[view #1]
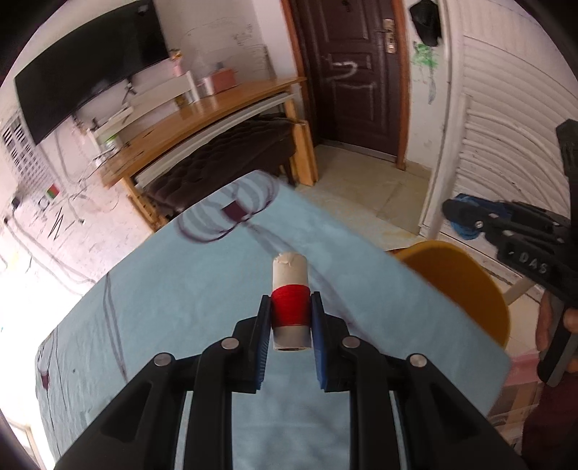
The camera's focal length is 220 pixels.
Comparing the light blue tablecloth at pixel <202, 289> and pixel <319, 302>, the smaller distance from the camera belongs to pixel <319, 302>.
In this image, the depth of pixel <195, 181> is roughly 898 millimeters.
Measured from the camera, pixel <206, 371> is 62 millimeters away.
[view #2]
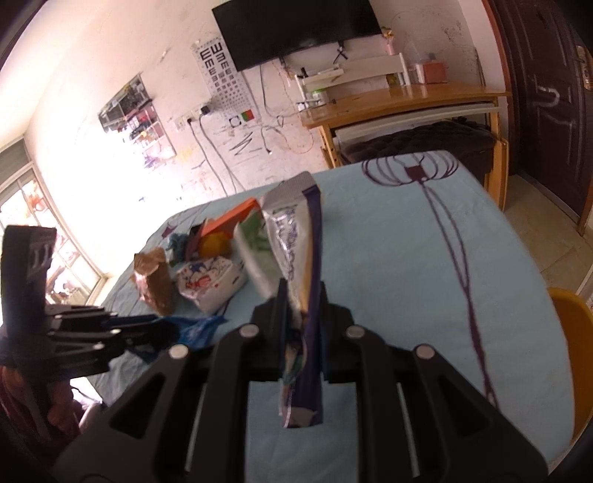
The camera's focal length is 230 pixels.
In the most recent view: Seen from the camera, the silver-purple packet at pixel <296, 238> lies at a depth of 116 millimeters.
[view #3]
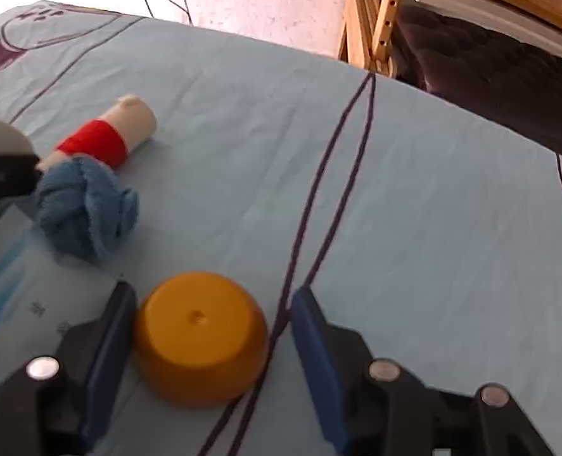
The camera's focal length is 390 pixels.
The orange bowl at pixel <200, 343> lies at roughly 98 millimeters from the camera.
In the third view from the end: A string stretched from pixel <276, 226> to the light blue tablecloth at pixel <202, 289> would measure 99 millimeters.
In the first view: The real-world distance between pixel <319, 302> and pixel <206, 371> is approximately 64 millimeters.
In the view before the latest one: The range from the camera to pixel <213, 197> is 1707 millimeters.
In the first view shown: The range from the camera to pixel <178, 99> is 1102 millimeters.
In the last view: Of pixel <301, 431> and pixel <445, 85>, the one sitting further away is pixel <445, 85>.
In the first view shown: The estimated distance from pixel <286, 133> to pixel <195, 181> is 605 millimeters.
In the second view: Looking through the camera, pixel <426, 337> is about 113 millimeters away.
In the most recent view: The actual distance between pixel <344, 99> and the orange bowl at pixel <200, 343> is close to 149 millimeters.
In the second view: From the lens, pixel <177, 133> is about 1410 millimeters away.
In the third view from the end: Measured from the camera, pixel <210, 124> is 817 millimeters away.
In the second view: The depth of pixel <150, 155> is 1517 millimeters.
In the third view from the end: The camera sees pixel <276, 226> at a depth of 232 millimeters.
